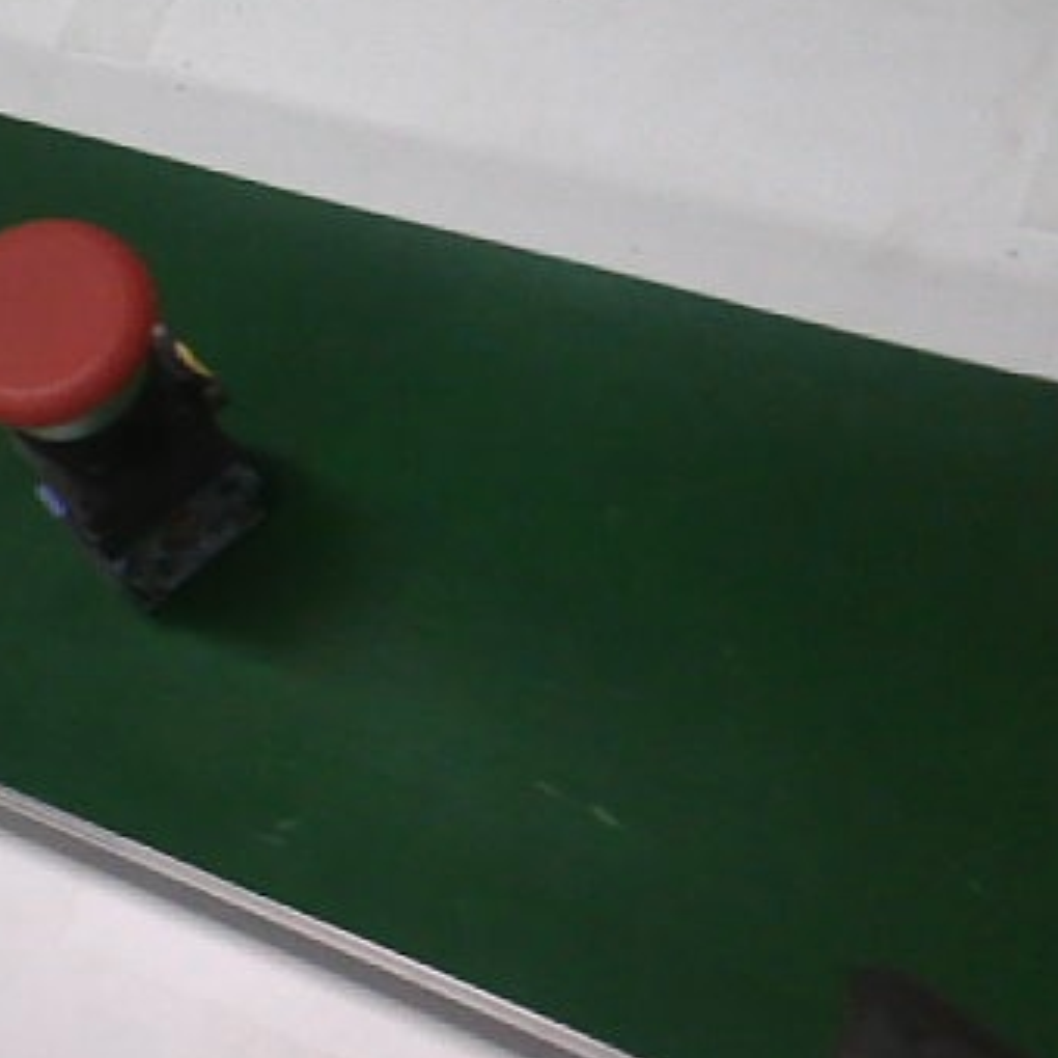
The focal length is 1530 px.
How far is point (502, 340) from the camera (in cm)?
31.4
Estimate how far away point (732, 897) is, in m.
0.266
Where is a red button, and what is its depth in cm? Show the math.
Position in the image: (48, 312)
Edges: (45, 222), (45, 427)
Size in the image = 427 - 222 = 205 px
Real size ≈ 3.4 cm
Depth = focal length · real size / size in the image = 1530 · 3.4 / 205 = 25.4 cm
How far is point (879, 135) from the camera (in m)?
0.399
